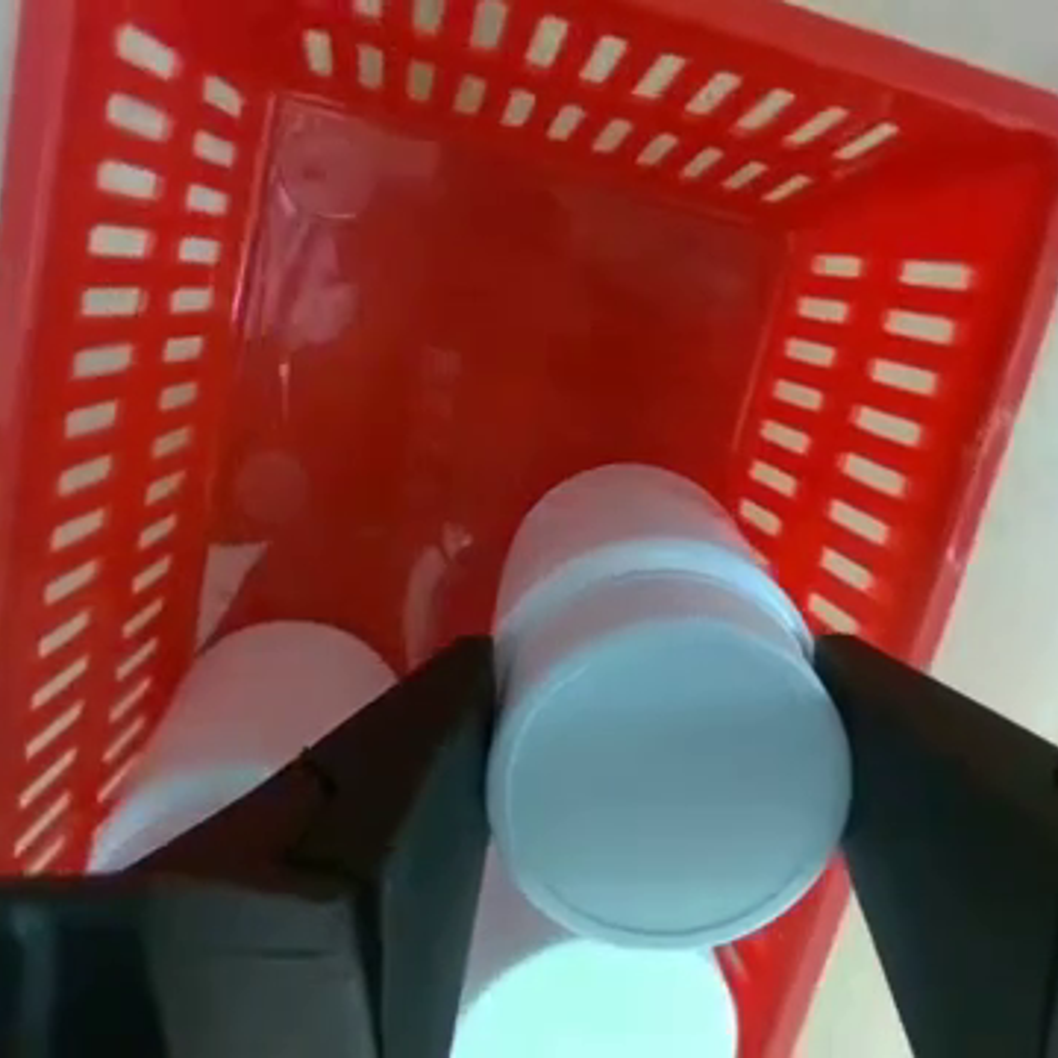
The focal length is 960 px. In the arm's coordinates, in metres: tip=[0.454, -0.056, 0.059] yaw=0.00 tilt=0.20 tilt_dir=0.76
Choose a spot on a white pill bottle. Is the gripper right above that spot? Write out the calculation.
White pill bottle: pixel (662, 771)
Spot straight below the gripper: (679, 686)
Gap right in the picture ≈ -0.007 m
Gap up in the picture ≈ 0.001 m
Picture right, in the arm's axes = (cos(yaw), sin(yaw)) = (cos(0.00), sin(0.00)) = (1.000, 0.000)
Picture up, in the arm's axes = (-sin(yaw), cos(yaw)) = (0.000, 1.000)
Move = gap right * picture right + gap up * picture up = -0.007 * (1.000, 0.000) + 0.001 * (0.000, 1.000) = (-0.007, 0.001) m
New position = tip + move = (0.454, -0.056) + (-0.007, 0.001) = (0.447, -0.055) m
Length of the move = sqrt((-0.007)^2 + 0.001^2) = 0.007 m
Lined up (within 0.02 m)? 0.007 < 0.02, so yes
